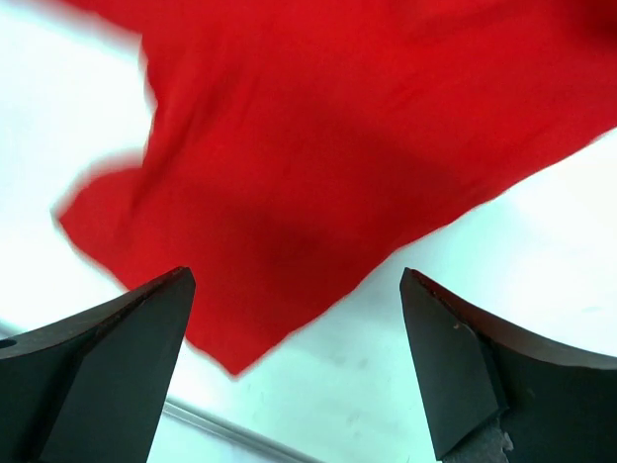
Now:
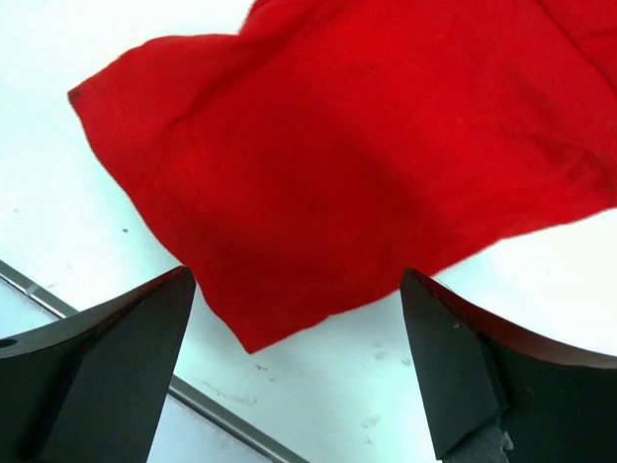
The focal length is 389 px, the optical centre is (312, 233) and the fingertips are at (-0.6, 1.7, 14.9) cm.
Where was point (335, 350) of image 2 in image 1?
[318, 359]
